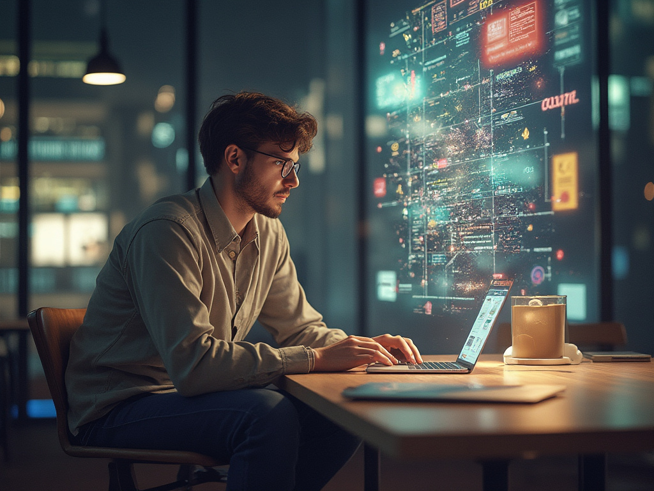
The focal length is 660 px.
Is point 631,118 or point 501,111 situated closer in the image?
point 501,111

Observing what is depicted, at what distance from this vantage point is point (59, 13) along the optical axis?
4.48m

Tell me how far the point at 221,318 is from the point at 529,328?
2.57 feet

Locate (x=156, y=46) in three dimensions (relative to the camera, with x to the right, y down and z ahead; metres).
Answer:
(-1.16, -1.36, 4.49)

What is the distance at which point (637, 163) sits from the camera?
2.92 metres

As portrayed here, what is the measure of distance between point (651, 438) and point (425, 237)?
177 cm

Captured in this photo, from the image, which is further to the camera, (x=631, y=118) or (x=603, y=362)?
(x=631, y=118)

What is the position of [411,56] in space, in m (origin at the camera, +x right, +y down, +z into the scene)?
(0.37, -0.82, 2.87)

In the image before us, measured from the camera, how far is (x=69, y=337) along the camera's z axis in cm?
168

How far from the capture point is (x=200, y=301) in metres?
1.48

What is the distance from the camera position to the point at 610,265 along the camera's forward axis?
9.52ft

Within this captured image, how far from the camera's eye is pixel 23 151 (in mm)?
4379

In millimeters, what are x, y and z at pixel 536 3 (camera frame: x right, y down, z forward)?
(693, -801, 2180)

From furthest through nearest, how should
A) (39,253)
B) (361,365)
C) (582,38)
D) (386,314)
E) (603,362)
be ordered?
(39,253), (386,314), (582,38), (603,362), (361,365)

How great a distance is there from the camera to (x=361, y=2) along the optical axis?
4.27 metres

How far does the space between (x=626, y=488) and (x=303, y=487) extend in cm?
171

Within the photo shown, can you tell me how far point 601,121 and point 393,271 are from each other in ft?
3.87

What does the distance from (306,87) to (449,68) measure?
89.6 inches

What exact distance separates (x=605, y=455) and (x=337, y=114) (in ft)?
11.6

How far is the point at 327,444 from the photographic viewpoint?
68.9 inches

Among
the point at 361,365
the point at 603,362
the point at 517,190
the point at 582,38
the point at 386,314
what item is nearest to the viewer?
the point at 361,365

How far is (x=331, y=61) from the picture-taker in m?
4.55
